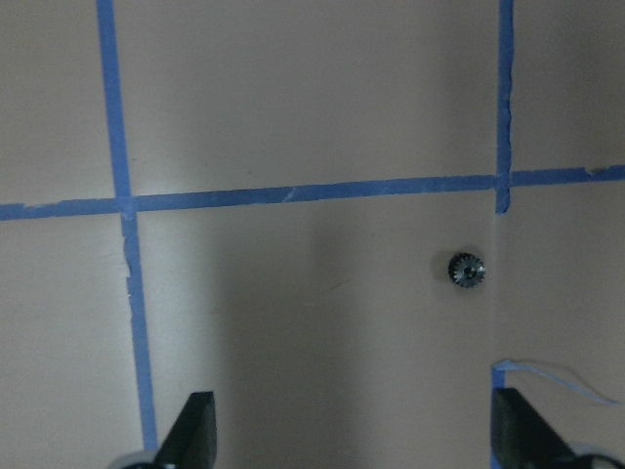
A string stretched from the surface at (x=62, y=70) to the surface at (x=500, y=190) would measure 28 centimeters.
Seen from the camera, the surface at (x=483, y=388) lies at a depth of 31 centimeters.
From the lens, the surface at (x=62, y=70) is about 27 centimeters away.
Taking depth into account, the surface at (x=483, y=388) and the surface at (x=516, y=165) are 15 centimeters apart.
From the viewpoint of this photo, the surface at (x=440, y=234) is 30 centimeters away.
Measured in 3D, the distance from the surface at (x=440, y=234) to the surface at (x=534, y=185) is 7 centimeters.
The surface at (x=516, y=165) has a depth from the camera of 29 centimeters.
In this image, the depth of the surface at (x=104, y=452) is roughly 31 centimeters.
